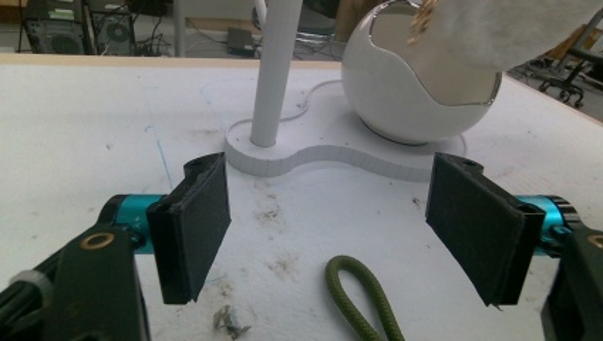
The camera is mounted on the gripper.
From the camera, how far is the point at x=364, y=269? (Unit: cm) Just the number. 17.8
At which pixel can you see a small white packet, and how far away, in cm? not visible
please estimate depth for the white bowl
(Unit: cm) Just the number. 24.5
Give the depth of the point at x=293, y=74 relative to the camera. (Unit: cm) Just the number. 39.7
